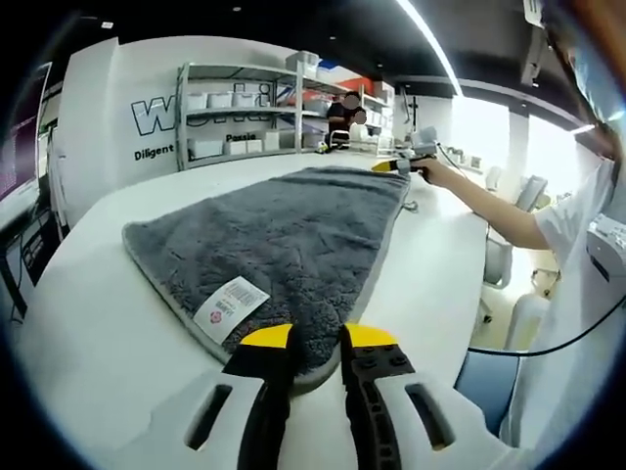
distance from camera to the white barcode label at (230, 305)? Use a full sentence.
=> The white barcode label at (230, 305) lies at roughly 13.1 cm from the camera.
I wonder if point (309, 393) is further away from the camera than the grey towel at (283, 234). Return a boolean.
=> false
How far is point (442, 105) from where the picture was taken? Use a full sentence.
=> From the viewpoint of this photo, point (442, 105) is 455.9 cm away.
